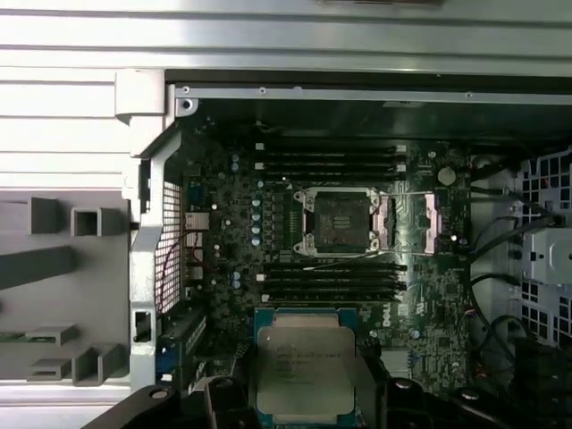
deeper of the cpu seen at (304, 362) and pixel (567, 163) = pixel (567, 163)
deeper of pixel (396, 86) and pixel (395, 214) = pixel (395, 214)
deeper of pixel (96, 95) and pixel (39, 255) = pixel (96, 95)
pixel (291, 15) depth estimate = 398 millimeters
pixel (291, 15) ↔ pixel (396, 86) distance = 229 millimeters
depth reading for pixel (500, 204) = 401 millimeters
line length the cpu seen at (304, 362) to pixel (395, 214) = 265 millimeters
